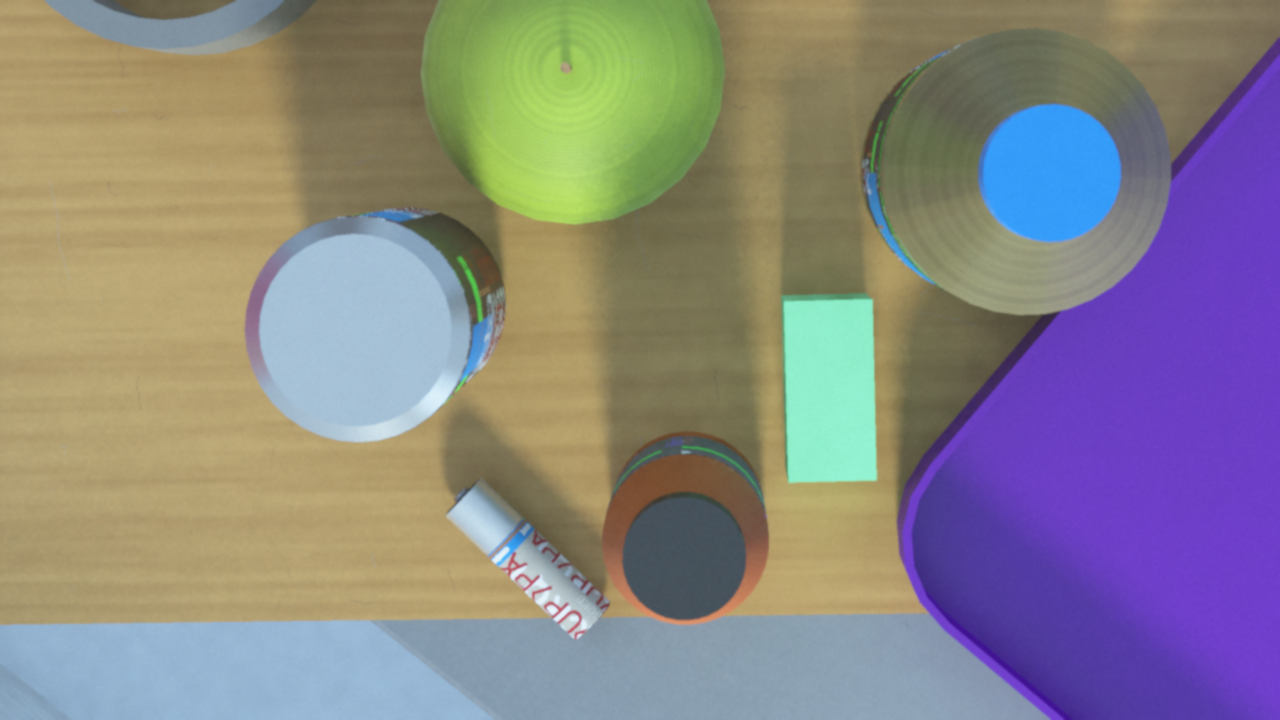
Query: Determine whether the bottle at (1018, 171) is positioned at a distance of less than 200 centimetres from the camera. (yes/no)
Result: Yes.
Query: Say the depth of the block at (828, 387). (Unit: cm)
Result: 82
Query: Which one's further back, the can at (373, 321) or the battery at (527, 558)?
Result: battery
